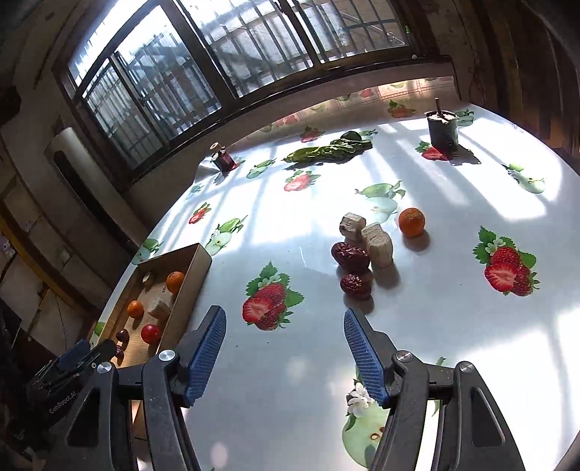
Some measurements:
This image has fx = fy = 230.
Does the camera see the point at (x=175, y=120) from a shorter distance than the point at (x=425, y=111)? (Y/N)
N.
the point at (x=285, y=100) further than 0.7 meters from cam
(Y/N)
Y.
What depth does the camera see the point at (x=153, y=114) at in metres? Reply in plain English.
Depth: 1.38 meters.
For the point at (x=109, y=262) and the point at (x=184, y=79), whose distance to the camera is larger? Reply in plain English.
It would be the point at (x=109, y=262).
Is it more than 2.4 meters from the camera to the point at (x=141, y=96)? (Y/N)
N.
